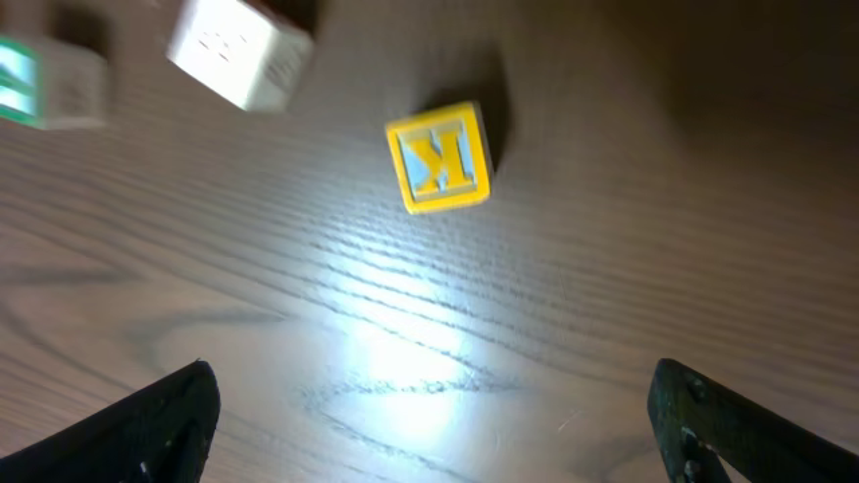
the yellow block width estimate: 3.0 cm
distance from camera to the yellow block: 14.0 cm
